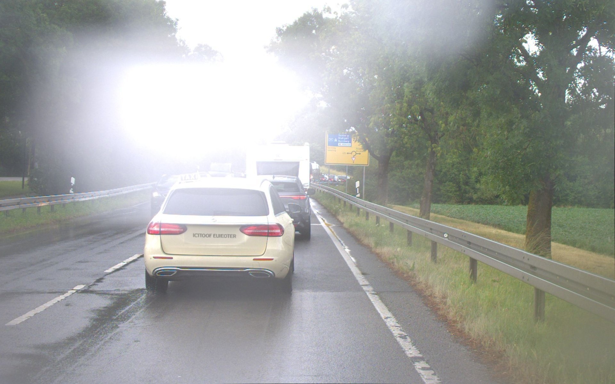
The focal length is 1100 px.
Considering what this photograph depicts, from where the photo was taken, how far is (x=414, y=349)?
9747mm

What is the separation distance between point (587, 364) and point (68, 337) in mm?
4699

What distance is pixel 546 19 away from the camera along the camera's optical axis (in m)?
19.9

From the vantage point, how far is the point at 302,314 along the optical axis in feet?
39.0

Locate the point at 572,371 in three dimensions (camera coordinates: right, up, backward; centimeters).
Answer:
(188, -129, -776)

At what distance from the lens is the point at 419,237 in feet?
74.2

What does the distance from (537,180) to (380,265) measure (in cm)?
398

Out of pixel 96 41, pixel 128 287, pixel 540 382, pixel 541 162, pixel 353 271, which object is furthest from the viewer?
pixel 96 41

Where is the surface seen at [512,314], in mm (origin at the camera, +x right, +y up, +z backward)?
(2035, -1229, -10775)

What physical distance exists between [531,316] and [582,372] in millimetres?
3071

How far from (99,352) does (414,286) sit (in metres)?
6.59

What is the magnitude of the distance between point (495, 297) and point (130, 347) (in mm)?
4414

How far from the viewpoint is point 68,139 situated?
51422mm

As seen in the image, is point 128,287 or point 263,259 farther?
point 128,287

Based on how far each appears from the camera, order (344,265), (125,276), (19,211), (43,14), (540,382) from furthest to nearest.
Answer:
(43,14) > (19,211) > (344,265) > (125,276) > (540,382)

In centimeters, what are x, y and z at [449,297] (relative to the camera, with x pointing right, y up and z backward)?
(172, -130, -1312)

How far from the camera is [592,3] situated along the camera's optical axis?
1928cm

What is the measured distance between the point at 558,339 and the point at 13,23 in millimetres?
37459

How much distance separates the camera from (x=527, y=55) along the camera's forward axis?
23637 mm

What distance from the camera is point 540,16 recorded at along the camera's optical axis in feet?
65.3

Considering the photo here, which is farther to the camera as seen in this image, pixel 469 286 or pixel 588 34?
pixel 588 34

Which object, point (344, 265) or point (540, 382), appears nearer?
point (540, 382)

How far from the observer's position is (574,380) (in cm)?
749
